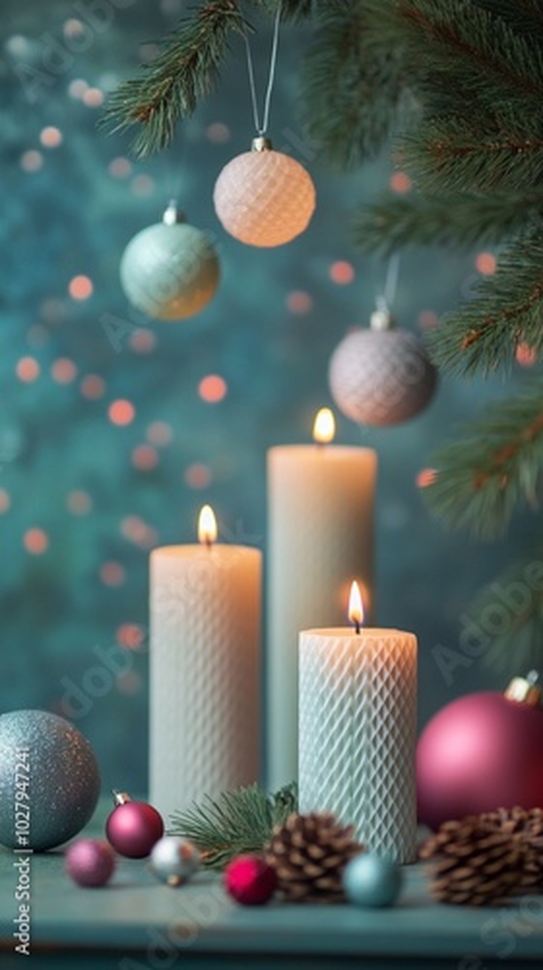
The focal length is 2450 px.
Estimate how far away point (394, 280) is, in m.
1.764
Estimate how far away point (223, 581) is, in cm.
152.1
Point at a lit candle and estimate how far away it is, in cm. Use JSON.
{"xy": [309, 569], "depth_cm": 158.0}
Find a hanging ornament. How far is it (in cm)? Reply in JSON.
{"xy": [264, 181], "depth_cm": 149.4}
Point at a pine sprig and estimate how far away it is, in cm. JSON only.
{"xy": [233, 821], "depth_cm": 145.0}
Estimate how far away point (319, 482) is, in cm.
157.1
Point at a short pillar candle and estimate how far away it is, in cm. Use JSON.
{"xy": [361, 732], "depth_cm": 141.8}
